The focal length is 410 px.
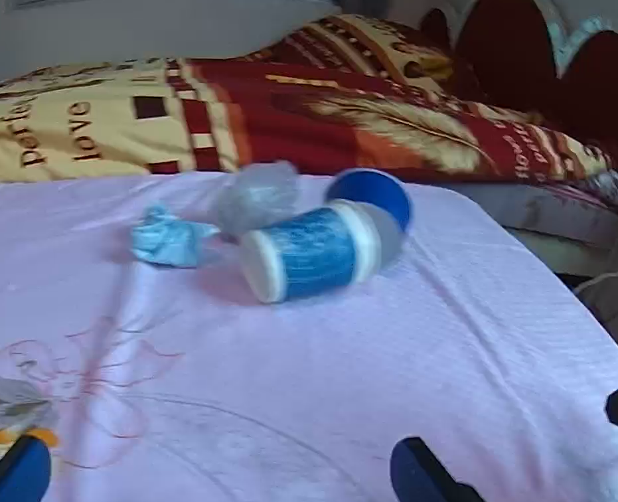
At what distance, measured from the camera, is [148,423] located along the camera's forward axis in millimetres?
184

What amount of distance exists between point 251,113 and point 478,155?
0.394m

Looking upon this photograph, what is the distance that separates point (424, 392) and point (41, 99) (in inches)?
24.71

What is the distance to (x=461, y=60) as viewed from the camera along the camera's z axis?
56.17 inches

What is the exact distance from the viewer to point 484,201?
725mm

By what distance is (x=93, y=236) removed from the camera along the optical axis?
34.6 cm

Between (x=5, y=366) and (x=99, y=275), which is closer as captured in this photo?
(x=5, y=366)

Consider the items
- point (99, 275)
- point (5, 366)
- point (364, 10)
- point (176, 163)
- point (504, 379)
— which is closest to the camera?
point (5, 366)

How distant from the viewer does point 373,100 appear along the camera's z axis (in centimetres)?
68.7

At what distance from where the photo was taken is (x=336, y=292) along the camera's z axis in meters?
0.321

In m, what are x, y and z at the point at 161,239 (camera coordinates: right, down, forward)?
(-0.116, -0.011, 0.310)

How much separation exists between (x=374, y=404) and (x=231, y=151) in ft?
1.379

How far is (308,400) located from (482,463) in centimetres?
11.1

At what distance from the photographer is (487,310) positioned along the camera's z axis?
33.6cm

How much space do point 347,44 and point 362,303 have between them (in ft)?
4.674

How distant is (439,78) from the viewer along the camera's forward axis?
1.348m

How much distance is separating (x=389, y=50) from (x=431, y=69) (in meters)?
0.163

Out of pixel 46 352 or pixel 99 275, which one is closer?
pixel 46 352

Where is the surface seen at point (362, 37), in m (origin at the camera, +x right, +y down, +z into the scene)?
(0.247, -0.836, 1.435)

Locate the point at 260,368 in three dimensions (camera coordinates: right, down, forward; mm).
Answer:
(-28, 70, 235)

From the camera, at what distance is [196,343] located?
245 millimetres

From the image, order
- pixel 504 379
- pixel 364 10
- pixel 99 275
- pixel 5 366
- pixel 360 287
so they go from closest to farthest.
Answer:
1. pixel 5 366
2. pixel 504 379
3. pixel 99 275
4. pixel 360 287
5. pixel 364 10
